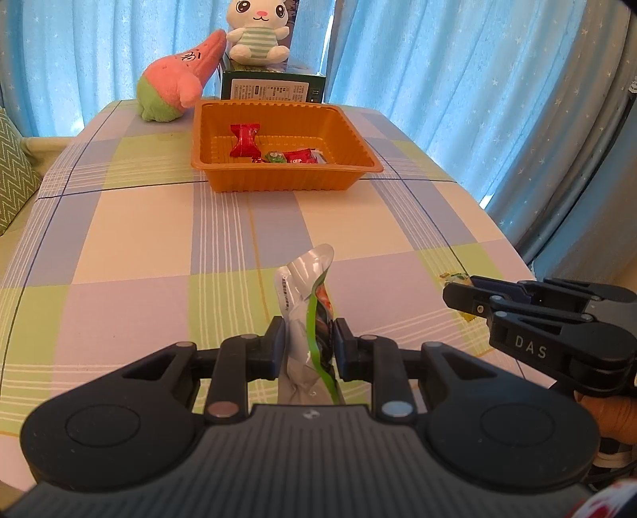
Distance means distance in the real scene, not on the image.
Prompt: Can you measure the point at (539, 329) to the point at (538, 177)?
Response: ~129.3 centimetres

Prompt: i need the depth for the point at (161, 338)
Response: ~24.5 centimetres

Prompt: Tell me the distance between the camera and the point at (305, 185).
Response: ~43.1 centimetres

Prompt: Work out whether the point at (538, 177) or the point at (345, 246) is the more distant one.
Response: The point at (538, 177)

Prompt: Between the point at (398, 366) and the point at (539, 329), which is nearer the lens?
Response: The point at (398, 366)

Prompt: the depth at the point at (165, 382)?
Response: ~6.7 centimetres

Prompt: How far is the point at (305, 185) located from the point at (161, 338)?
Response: ~28.9 centimetres

